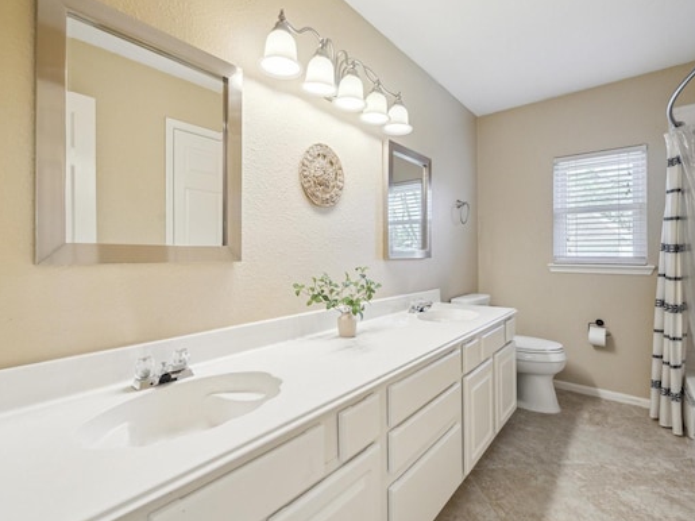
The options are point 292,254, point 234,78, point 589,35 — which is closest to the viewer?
point 234,78

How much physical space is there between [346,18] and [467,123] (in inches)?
69.8

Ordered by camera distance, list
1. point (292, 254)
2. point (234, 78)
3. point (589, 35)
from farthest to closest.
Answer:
1. point (589, 35)
2. point (292, 254)
3. point (234, 78)

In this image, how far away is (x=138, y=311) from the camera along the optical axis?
3.54 ft

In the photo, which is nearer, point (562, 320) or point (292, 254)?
point (292, 254)

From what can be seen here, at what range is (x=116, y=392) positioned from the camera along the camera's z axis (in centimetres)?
95

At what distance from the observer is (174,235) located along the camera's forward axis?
3.83ft

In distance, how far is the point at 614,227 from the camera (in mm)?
2856

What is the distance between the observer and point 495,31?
218cm

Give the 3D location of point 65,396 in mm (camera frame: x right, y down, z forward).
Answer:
(-725, 348, 899)

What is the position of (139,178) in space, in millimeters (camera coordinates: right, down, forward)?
(-642, -252, 1086)

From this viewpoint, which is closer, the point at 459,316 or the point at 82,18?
the point at 82,18

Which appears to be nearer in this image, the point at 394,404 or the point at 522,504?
the point at 394,404

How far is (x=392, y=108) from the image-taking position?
1979 millimetres

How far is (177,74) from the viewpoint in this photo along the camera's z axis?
46.8 inches

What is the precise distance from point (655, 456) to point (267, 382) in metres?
2.34

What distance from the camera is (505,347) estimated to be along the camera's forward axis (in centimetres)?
217

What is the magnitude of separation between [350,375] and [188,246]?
2.26 feet

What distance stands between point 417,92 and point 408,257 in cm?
119

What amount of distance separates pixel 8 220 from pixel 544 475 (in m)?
2.44

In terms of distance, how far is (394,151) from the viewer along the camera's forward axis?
2224 millimetres

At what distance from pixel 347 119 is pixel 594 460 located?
7.64ft

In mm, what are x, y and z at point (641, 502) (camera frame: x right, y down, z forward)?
(1370, 1129, 1679)
